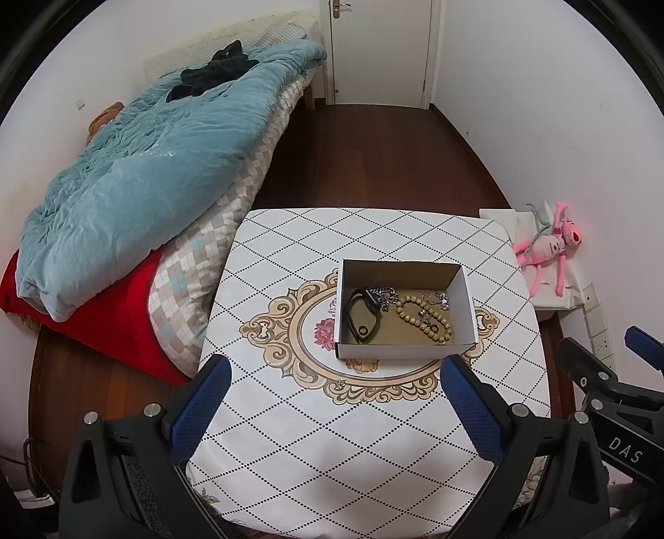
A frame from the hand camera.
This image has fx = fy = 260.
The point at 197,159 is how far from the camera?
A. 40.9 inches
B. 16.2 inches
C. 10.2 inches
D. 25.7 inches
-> B
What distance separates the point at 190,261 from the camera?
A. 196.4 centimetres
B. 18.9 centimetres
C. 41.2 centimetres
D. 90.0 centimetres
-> C
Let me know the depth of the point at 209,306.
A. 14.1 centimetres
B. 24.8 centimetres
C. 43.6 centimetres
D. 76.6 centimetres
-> C
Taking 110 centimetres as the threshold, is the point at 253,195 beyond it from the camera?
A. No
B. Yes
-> A
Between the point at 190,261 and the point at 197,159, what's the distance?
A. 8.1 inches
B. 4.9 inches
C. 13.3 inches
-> A
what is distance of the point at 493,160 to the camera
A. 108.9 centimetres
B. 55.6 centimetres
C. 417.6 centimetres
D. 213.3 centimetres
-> A
